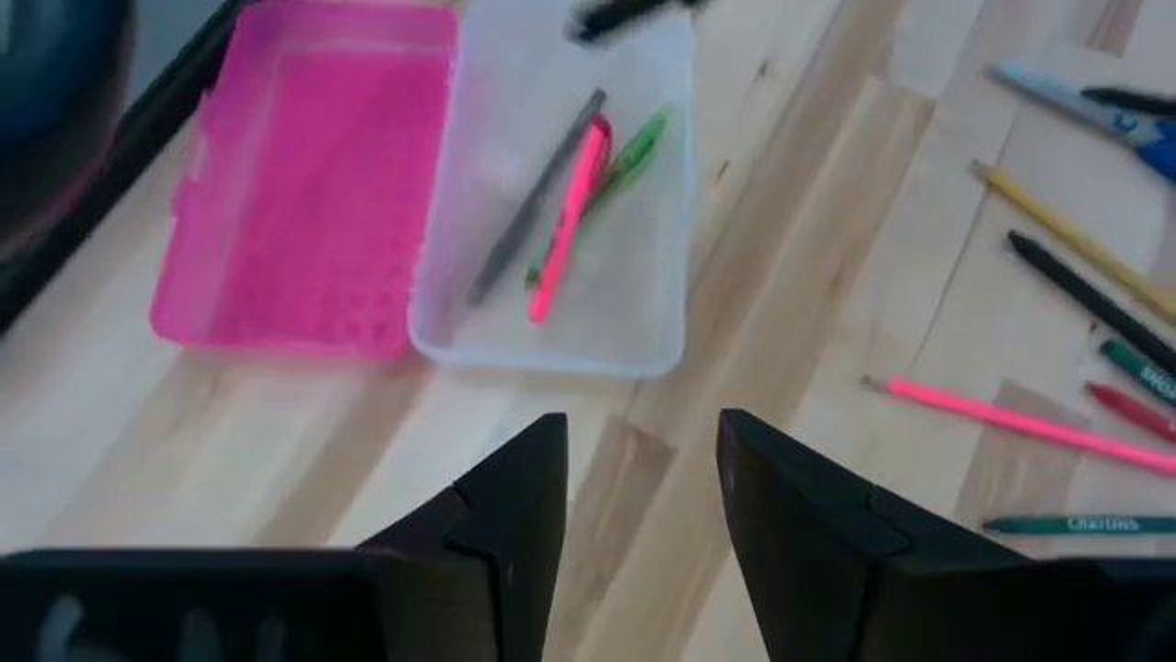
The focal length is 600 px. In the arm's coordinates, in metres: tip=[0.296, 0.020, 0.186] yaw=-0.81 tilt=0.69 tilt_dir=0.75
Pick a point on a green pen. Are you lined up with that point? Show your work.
Green pen: at (634, 151)
Where the gripper would land, going straight down: (609, 510)
Error right in the picture ~ 0.016 m
Error up in the picture ~ 0.195 m
Picture right, in the arm's axes = (cos(yaw), sin(yaw)) = (cos(-0.81), sin(-0.81)) = (0.689, -0.724)
Picture up, in the arm's axes = (-sin(yaw), cos(yaw)) = (0.724, 0.689)
Move = error right * picture right + error up * picture up = 0.016 * (0.689, -0.724) + 0.195 * (0.724, 0.689) = (0.152, 0.123) m
New position = tip + move = (0.296, 0.020) + (0.152, 0.123) = (0.448, 0.143) m
Distance to move = sqrt(0.152**2 + 0.123**2) = 0.196 m
Lined up (within 0.02 m)? 0.196 >= 0.02, so no
